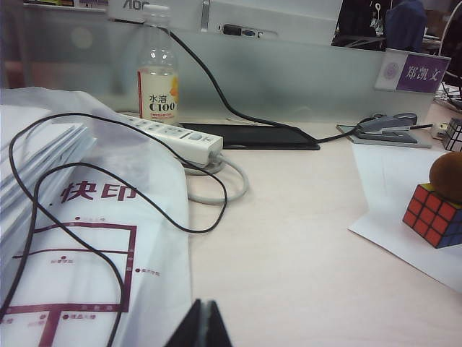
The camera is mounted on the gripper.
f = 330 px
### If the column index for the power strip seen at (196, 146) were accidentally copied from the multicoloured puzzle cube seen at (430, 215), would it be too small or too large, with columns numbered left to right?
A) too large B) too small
A

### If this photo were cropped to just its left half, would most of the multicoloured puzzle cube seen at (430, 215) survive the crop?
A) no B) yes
A

